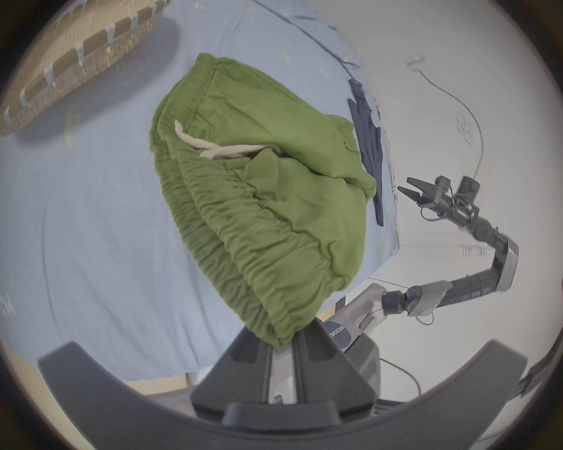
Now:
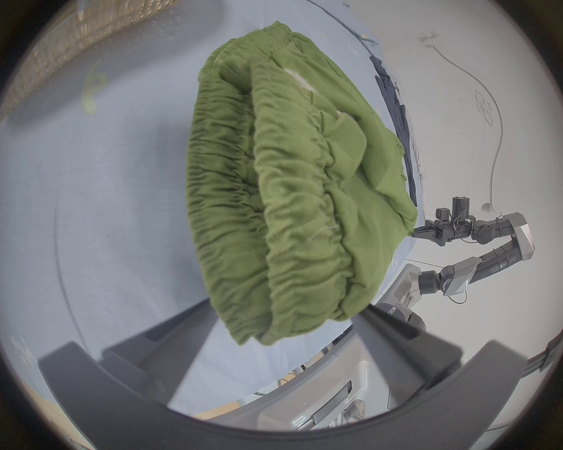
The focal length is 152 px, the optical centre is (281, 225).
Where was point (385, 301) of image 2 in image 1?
[334, 320]
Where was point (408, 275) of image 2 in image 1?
[370, 296]
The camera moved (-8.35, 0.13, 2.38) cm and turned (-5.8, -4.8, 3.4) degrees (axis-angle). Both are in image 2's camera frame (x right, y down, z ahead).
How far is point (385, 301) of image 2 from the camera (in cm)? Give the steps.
Same point in image 1: (334, 320)
Lens distortion: too large to triangulate
Estimated depth: about 28.3 cm
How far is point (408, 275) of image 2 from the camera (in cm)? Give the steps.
Same point in image 1: (370, 296)
Lens distortion: too large to triangulate
Estimated depth: about 40.5 cm
